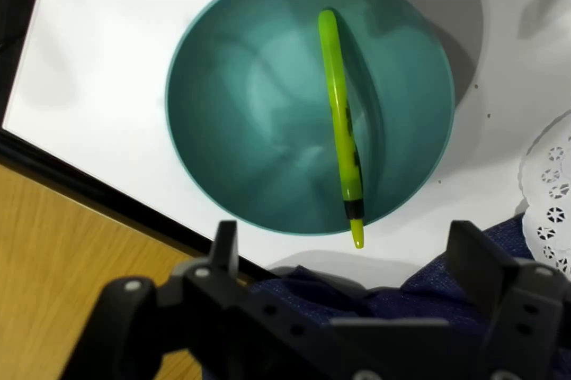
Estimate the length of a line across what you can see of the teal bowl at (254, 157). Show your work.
Real size ≈ 16.9 cm
Edges: (168, 123), (452, 123)
Size in pixels = 452 - 168 = 284 px
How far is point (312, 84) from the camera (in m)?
0.28
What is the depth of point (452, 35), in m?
0.26
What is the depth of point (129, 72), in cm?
29.1
